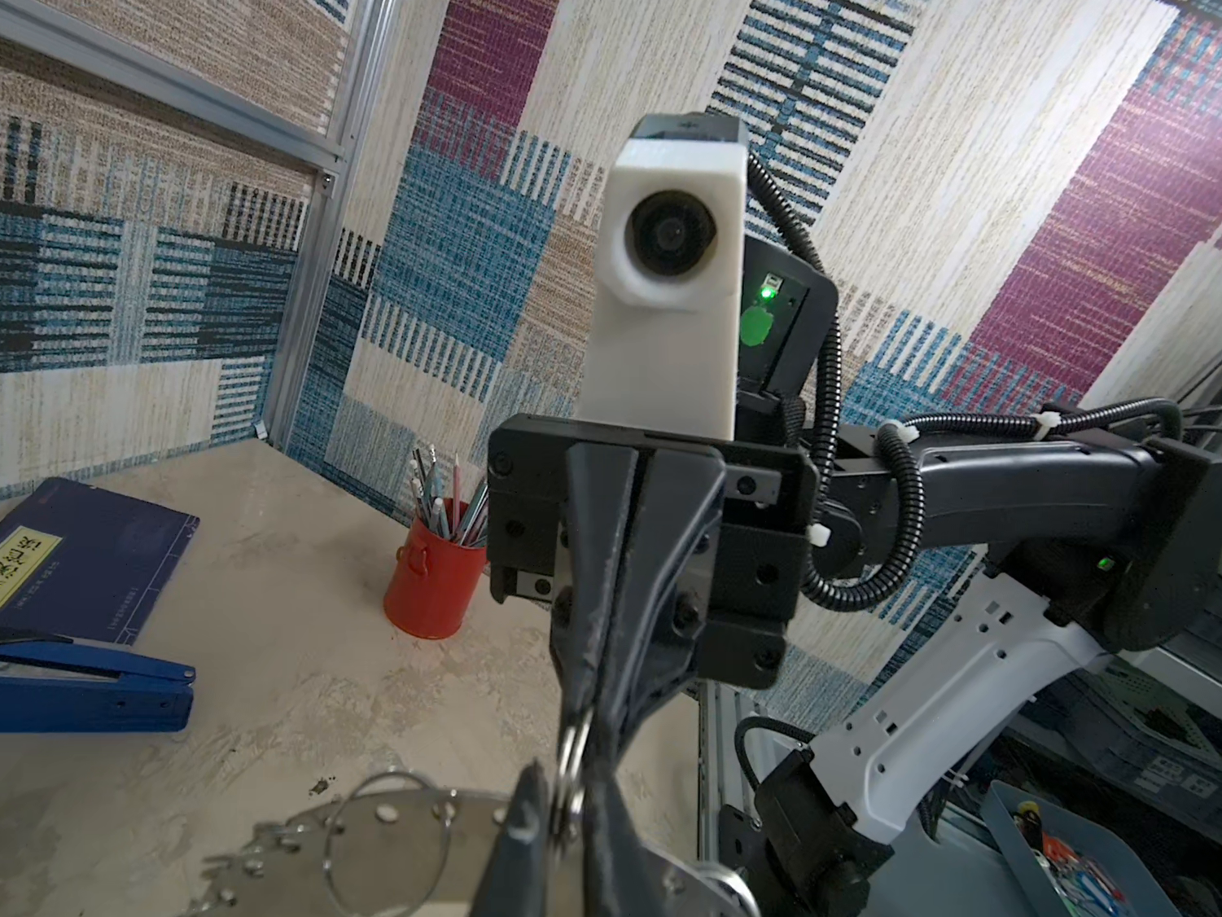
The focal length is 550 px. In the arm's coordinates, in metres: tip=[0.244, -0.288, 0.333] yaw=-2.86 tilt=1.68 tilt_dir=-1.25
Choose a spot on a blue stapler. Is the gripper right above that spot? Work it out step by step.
Blue stapler: pixel (41, 684)
Where the gripper would land: (559, 788)
Error right in the picture ≈ -0.249 m
Error up in the picture ≈ 0.222 m
Picture right, in the arm's axes = (cos(yaw), sin(yaw)) = (cos(-2.86), sin(-2.86)) = (-0.961, -0.278)
Picture up, in the arm's axes = (-sin(yaw), cos(yaw)) = (0.278, -0.961)
Move = error right × picture right + error up × picture up = -0.249 × (-0.961, -0.278) + 0.222 × (0.278, -0.961) = (0.301, -0.144) m
Goal = tip + move = (0.244, -0.288) + (0.301, -0.144) = (0.545, -0.432) m
Length of the move = √(0.301² + (-0.144)²) = 0.334 m
Lined up (within 0.02 m)? 0.334 ≥ 0.02, so no
